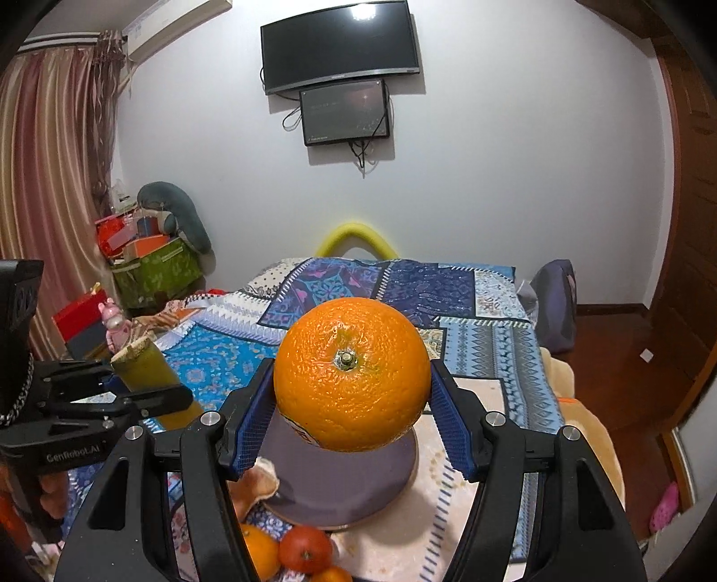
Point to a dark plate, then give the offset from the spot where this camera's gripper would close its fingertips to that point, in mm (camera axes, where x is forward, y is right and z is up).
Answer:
(340,483), offset (119, -12, -163)

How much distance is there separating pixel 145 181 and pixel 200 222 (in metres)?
0.63

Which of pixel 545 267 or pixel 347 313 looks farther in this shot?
pixel 545 267

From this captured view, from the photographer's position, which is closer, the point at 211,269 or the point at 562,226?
the point at 562,226

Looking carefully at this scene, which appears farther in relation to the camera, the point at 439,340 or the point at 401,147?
the point at 401,147

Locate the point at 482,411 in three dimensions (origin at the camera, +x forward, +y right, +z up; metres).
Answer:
(0.078, 0.043, -0.037)

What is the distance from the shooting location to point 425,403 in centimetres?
9.8

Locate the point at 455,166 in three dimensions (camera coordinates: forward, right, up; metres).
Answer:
(1.114, 0.485, 0.603)

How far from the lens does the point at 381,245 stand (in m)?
1.36

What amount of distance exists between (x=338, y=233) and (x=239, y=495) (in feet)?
4.13

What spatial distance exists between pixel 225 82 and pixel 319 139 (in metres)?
0.71

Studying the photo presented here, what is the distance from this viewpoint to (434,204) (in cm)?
122.8

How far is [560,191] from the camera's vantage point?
1.03 metres

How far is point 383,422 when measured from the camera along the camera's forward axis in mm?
86

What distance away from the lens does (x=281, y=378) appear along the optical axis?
0.10 metres

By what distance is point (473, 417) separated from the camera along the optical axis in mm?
74

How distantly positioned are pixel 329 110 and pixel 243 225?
787 mm

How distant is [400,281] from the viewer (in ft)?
2.00

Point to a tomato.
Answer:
[306, 548]
